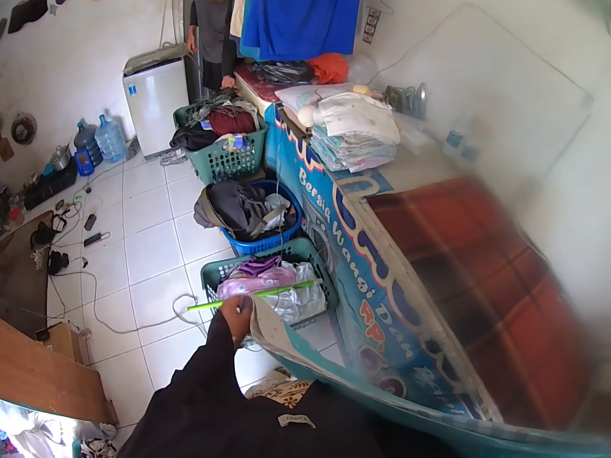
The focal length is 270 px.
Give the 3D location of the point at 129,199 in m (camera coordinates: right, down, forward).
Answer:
(-1.354, -0.253, 1.782)

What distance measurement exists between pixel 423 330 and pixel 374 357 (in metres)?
0.38

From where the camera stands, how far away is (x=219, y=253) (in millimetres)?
1605

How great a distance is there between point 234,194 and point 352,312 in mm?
747

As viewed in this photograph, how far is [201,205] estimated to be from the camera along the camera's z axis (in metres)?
1.18

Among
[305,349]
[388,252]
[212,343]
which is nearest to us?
[212,343]

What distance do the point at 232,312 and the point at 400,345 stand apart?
0.54 m

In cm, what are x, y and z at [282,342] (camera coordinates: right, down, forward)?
(-4.4, 21.0, 47.8)

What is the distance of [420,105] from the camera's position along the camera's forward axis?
1136mm

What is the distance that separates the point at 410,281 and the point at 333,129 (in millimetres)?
495

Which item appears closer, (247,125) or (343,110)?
(343,110)

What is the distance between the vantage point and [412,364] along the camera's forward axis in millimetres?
712

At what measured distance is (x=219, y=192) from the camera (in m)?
1.24

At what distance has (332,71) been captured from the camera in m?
1.29

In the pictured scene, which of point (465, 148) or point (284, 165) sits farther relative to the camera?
point (284, 165)

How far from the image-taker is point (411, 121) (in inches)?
45.29

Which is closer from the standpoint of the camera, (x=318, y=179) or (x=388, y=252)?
(x=388, y=252)

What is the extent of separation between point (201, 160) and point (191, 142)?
0.338 feet

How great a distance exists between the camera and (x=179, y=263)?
153.0 cm

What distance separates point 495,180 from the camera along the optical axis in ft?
2.97

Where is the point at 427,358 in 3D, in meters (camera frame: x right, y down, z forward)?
(0.335, 0.354, 0.635)

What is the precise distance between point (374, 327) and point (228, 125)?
108.7cm

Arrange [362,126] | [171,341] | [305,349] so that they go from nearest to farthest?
[305,349]
[362,126]
[171,341]
